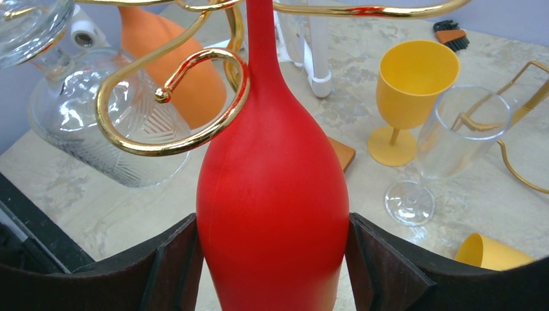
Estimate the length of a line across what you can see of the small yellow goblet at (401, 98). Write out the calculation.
Actual span ≈ 18.2 cm
Endpoints: (371, 156), (433, 41)
Span in pixels = sqrt((433 - 371)^2 + (156 - 41)^2) = 131 px
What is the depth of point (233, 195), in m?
0.095
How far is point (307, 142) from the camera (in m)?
0.101
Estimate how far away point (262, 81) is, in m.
0.094
